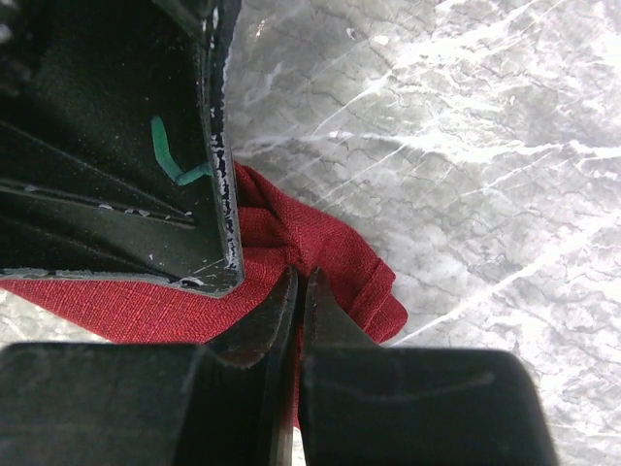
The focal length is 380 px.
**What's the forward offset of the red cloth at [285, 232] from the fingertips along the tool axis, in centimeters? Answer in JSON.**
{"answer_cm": 1.3}

